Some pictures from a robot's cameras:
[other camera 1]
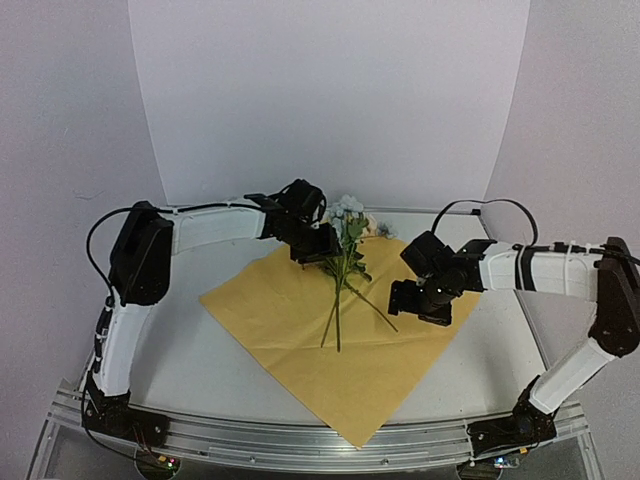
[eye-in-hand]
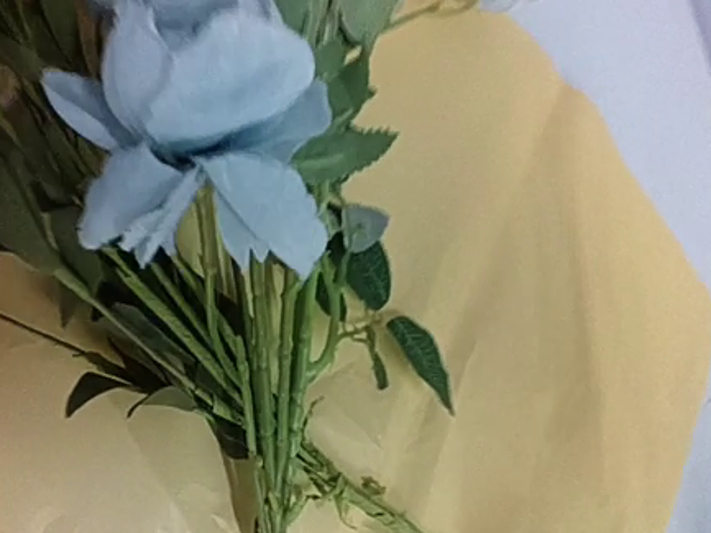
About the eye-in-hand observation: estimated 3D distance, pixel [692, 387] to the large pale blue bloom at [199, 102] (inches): 15.7
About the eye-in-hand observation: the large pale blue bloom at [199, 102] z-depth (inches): 4.1
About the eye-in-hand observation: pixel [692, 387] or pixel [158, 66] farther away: pixel [692, 387]
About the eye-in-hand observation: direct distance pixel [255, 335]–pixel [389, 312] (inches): 2.8
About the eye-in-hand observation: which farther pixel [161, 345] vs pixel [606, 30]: pixel [606, 30]
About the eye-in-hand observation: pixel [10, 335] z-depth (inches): 5.8
